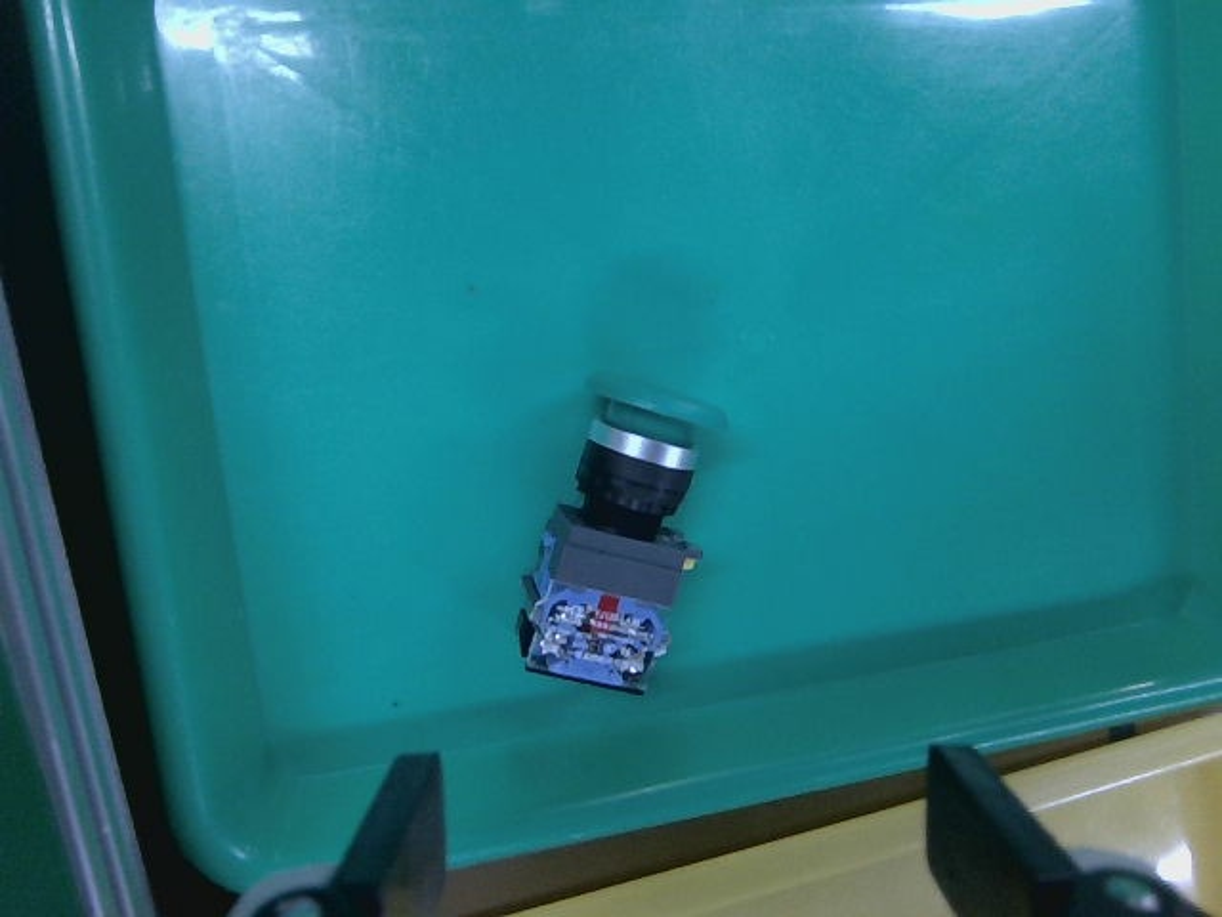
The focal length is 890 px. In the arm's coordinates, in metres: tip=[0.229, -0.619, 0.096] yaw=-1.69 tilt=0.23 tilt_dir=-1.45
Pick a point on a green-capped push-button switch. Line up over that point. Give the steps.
Green-capped push-button switch: at (621, 554)
Spot straight below the gripper: (611, 682)
Gap right in the picture ≈ 0.003 m
Gap up in the picture ≈ 0.032 m
Picture right, in the arm's axes = (cos(yaw), sin(yaw)) = (cos(-1.69), sin(-1.69)) = (-0.119, -0.993)
Picture up, in the arm's axes = (-sin(yaw), cos(yaw)) = (0.993, -0.119)
Move = gap right × picture right + gap up × picture up = 0.003 × (-0.119, -0.993) + 0.032 × (0.993, -0.119) = (0.031, -0.007) m
New position = tip + move = (0.229, -0.619) + (0.031, -0.007) = (0.260, -0.626) m
Distance to move = √(0.031² + (-0.007)²) = 0.032 m
Lined up to begin with (within 0.02 m)? 0.032 ≥ 0.02, so no
